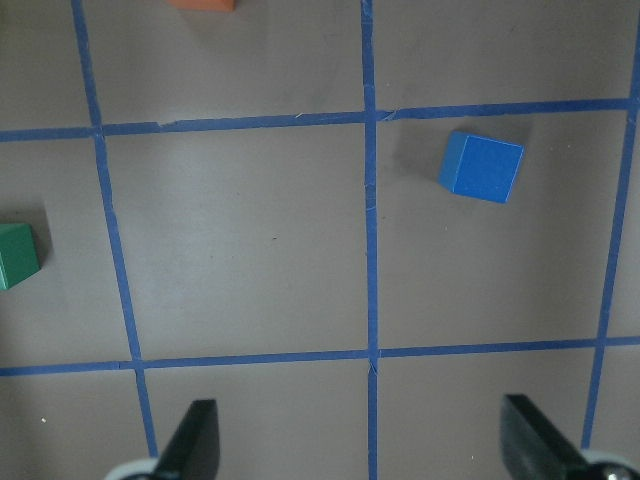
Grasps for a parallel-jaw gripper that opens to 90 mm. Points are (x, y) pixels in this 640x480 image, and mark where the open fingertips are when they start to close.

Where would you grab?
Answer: [[431, 151], [518, 176]]

